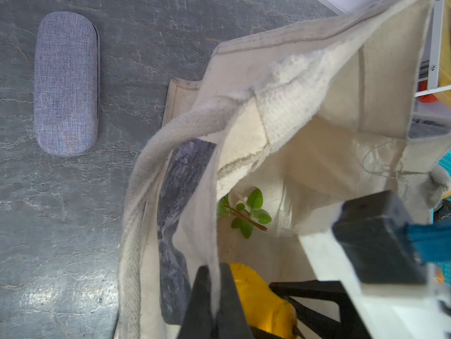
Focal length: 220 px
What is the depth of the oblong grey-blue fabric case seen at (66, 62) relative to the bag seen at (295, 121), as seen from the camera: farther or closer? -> farther
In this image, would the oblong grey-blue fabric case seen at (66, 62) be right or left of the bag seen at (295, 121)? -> left
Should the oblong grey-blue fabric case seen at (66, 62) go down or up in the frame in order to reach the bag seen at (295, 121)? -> down
